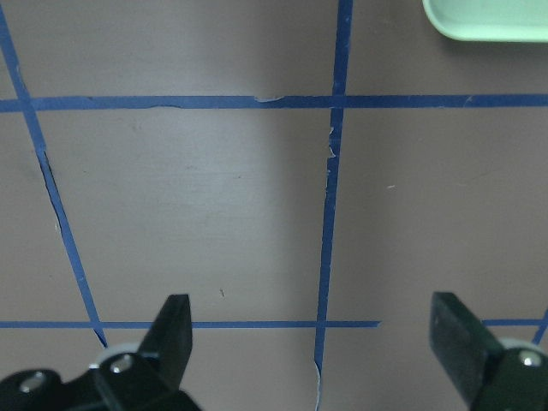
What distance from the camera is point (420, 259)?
0.381 metres

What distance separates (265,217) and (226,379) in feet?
0.752

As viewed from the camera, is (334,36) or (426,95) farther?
(426,95)

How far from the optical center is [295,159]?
328mm

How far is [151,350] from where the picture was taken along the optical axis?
0.108 meters

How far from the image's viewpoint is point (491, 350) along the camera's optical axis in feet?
0.349

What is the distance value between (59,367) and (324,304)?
314mm

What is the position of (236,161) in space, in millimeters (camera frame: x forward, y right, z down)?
(328, -36, -35)

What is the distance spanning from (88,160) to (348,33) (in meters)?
0.226

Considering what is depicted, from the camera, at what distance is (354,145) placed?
323 millimetres

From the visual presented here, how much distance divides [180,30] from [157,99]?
0.054 m

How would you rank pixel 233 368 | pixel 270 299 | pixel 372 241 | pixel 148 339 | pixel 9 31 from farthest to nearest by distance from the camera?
pixel 233 368
pixel 270 299
pixel 372 241
pixel 9 31
pixel 148 339

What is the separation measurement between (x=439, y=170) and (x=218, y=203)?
189mm

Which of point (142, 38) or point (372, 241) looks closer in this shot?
point (142, 38)

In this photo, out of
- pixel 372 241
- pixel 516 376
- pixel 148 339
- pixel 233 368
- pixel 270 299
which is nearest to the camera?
pixel 516 376

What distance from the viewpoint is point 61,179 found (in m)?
0.336

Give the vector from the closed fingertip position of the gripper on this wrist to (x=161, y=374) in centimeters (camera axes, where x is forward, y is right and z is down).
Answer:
(-5.2, -4.3, 0.7)

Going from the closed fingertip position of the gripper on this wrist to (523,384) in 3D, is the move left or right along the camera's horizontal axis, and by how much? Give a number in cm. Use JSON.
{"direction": "right", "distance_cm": 4.2}

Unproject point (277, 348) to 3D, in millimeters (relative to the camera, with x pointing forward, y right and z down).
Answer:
(441, -3, 158)

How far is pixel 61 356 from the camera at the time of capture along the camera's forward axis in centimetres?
44.8

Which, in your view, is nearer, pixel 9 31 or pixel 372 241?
pixel 9 31

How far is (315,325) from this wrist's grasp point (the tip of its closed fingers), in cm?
28.1

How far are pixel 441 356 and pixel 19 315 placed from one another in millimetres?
436

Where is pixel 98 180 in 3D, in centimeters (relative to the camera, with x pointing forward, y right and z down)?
(33.7, -15.3, -2.0)

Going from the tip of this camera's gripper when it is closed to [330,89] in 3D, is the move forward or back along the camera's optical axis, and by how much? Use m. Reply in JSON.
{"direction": "forward", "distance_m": 0.141}

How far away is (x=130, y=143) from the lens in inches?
12.61

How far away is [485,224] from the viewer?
36.1cm
